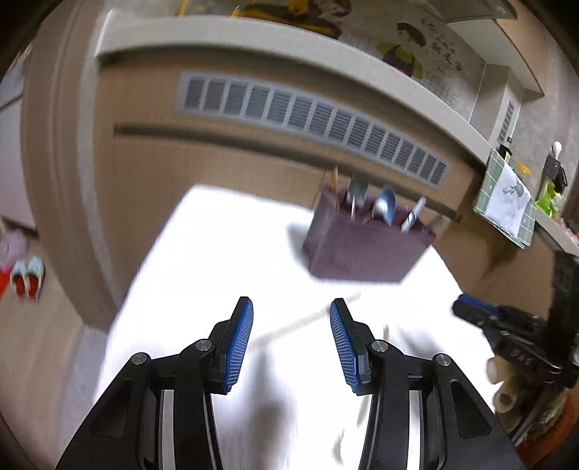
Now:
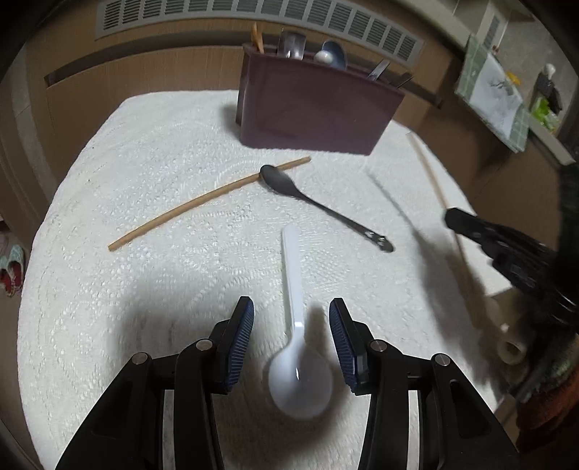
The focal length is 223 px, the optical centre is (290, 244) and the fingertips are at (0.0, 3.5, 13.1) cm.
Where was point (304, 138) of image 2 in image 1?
[357, 273]
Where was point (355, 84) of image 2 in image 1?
[400, 235]
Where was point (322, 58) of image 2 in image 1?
[378, 208]
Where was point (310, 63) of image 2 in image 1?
[372, 219]
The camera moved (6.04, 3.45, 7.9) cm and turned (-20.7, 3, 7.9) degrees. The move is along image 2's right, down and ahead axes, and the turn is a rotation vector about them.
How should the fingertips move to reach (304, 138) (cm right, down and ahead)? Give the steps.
In image 1: (357, 273)
Lens distortion: too large to triangulate
Depth ≈ 22.7 cm
Right of the camera ≈ 1.6 cm
Down from the camera ≈ -11.8 cm
Offset = (right, down, depth) - fingertips = (1.6, -11.8, 22.7) - (0.0, 3.5, 13.1) = (1.6, -15.3, 9.6) cm
Is that point where the fingertips would close? no
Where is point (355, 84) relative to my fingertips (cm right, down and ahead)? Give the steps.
In image 1: (400, 235)
Lens distortion: too large to triangulate
Depth ≈ 17.5 cm
Right of the camera ≈ 6.5 cm
Down from the camera ≈ -16.1 cm
Offset = (right, down, depth) - fingertips = (6.5, -16.1, 17.5) - (0.0, 3.5, 13.1) = (6.5, -19.6, 4.4) cm
Is that point where the fingertips would close? no
